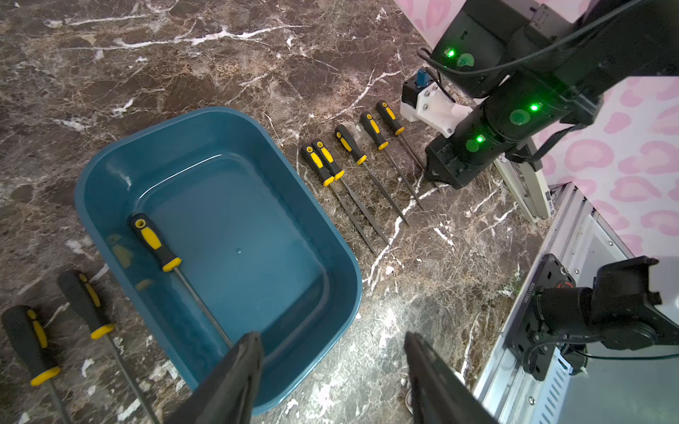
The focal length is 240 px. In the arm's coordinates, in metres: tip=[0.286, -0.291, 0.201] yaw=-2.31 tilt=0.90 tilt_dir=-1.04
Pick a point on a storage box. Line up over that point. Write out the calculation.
Storage box: pixel (106, 172)
Going straight down, the gripper lands at: (272, 324)
Error right in the picture ≈ -0.157 m
Error up in the picture ≈ 0.116 m
Picture right, in the arm's axes = (cos(yaw), sin(yaw)) = (cos(-2.31), sin(-2.31)) = (-0.674, -0.739)
Picture up, in the arm's axes = (-sin(yaw), cos(yaw)) = (0.739, -0.674)
Move = error right * picture right + error up * picture up = -0.157 * (-0.674, -0.739) + 0.116 * (0.739, -0.674) = (0.192, 0.038) m
New position = tip + move = (0.286, -0.291) + (0.192, 0.038) = (0.478, -0.253) m
Distance to move = sqrt(0.192^2 + 0.038^2) = 0.196 m
Lined up before the move (within 0.02 m)? 0.196 >= 0.02, so no
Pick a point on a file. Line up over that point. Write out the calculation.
File: pixel (156, 240)
Going straight down, the gripper lands at: (272, 324)
Error right in the picture ≈ -0.121 m
Error up in the picture ≈ 0.073 m
Picture right, in the arm's axes = (cos(yaw), sin(yaw)) = (cos(-2.31), sin(-2.31)) = (-0.674, -0.739)
Picture up, in the arm's axes = (-sin(yaw), cos(yaw)) = (0.739, -0.674)
Move = error right * picture right + error up * picture up = -0.121 * (-0.674, -0.739) + 0.073 * (0.739, -0.674) = (0.136, 0.040) m
New position = tip + move = (0.286, -0.291) + (0.136, 0.040) = (0.422, -0.251) m
Distance to move = sqrt(0.136^2 + 0.040^2) = 0.142 m
Lined up before the move (within 0.02 m)? 0.142 >= 0.02, so no
